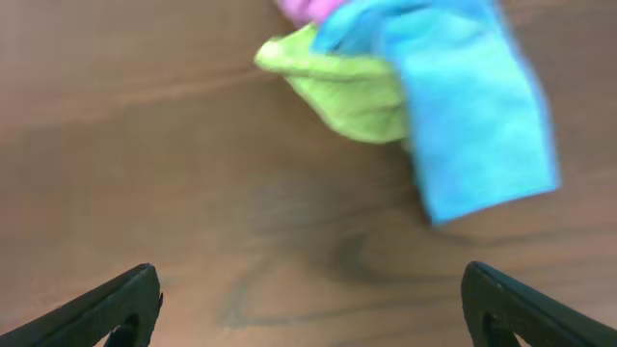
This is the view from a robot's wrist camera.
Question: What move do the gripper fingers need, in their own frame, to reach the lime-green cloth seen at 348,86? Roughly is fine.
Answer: 36 millimetres to the right; 26 millimetres up; 208 millimetres forward

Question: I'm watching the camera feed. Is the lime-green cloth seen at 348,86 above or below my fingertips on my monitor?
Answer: above

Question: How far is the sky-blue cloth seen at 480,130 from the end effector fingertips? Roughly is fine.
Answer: approximately 216 millimetres

